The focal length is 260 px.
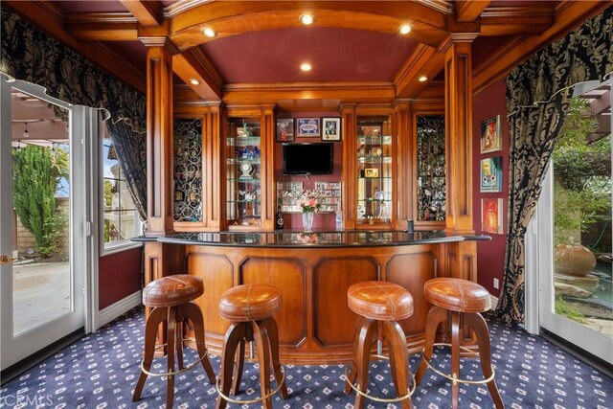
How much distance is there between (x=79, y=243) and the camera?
108 inches

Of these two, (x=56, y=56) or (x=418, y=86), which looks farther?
(x=418, y=86)

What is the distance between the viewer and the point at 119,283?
124 inches

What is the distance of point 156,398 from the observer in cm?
179

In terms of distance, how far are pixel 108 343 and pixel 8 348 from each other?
2.18ft

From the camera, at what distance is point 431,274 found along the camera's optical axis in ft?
7.71

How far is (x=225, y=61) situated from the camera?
299 cm

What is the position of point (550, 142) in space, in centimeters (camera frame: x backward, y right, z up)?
(-238, 221, 56)

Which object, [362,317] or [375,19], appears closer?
[362,317]

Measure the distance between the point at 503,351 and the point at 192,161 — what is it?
4.26 metres

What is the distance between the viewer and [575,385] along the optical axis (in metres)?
1.90

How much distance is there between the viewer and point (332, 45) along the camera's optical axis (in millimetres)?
2650

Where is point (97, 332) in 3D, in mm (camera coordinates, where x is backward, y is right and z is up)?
(-2697, -2153, -1320)

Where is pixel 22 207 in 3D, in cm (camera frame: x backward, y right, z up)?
(-226, -245, -2)

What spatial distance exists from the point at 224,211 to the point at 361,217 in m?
2.04

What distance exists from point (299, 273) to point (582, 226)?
2.61 meters

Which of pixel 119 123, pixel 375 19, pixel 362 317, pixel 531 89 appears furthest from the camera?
pixel 119 123

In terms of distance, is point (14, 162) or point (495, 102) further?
point (495, 102)

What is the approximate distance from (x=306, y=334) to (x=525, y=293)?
233 centimetres

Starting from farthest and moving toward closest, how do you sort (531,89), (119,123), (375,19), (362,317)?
(119,123) > (531,89) > (375,19) > (362,317)

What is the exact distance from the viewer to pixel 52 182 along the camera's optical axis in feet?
8.39

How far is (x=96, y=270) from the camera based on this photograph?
9.27 feet

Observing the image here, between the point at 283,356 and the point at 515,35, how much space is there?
3622 mm
